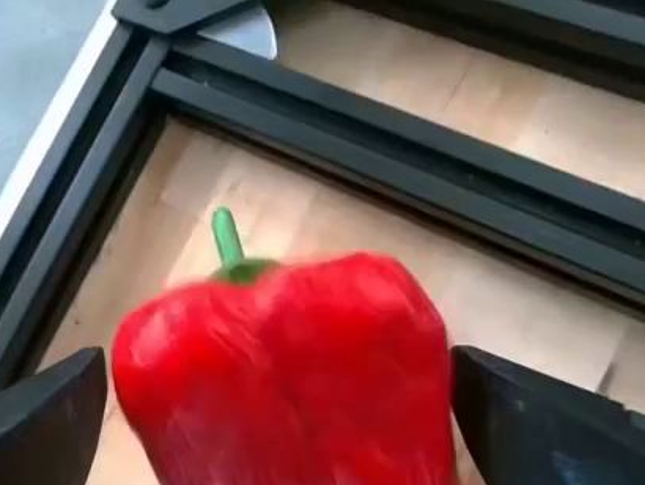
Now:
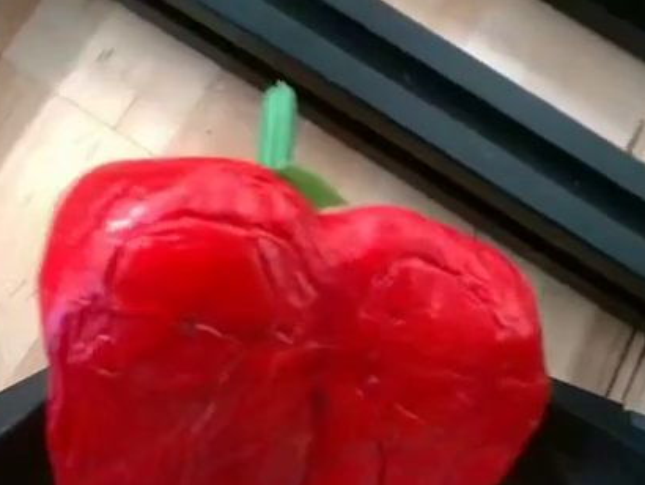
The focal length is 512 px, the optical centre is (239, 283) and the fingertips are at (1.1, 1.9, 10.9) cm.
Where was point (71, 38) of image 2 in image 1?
[207, 179]
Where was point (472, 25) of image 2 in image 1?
[525, 115]
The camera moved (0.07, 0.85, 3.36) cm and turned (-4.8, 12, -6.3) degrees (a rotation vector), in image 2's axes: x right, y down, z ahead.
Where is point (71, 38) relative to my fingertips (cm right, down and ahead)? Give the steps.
Match in image 1: (207, 179)
Lens distortion: small
Corrected for the turn = (207, 179) rotated by (4.8, -12, 6.3) degrees = (109, 120)
Parallax in y = 120 − 38 = 82 px
Pixels from centre = 120 − 283 = -163 px
Depth = (focal length × move down − pixels from centre × move ahead) / parallax = (512 × 0.85 − (-163) × 3.36) / 82 = (435.2 − (-547.68)) / 82 = 982.88 / 82 = 12.0 cm
Right of the camera = (x − centre x) × depth / focal length = (71 − 239) × 12.0 / 512 = -3.9 cm
Down from the camera = (y − centre y) × depth / focal length = (38 − 283) × 12.0 / 512 = -5.7 cm
Offset = (right, down, depth) − fingertips = (-3.9, -5.7, 12.0) − (1.1, 1.9, 10.9) = (-5.0, -7.6, 1.1) cm
Between the fingers? no
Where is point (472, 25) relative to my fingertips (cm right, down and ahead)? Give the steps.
Match in image 1: (525, 115)
Lens distortion: small
Corrected for the turn = (525, 115) rotated by (4.8, -12, 6.3) degrees = (420, 109)
Parallax in y = 109 − 25 = 84 px
Pixels from centre = 109 − 283 = -174 px
Depth = (focal length × move down − pixels from centre × move ahead) / parallax = (512 × 0.85 − (-174) × 3.36) / 84 = (435.2 − (-584.64)) / 84 = 1019.84 / 84 = 12.1 cm
Right of the camera = (x − centre x) × depth / focal length = (472 − 239) × 12.1 / 512 = 5.5 cm
Down from the camera = (y − centre y) × depth / focal length = (25 − 283) × 12.1 / 512 = -6.1 cm
Offset = (right, down, depth) − fingertips = (5.5, -6.1, 12.1) − (1.1, 1.9, 10.9) = (4.4, -8.0, 1.2) cm
Between the fingers? no
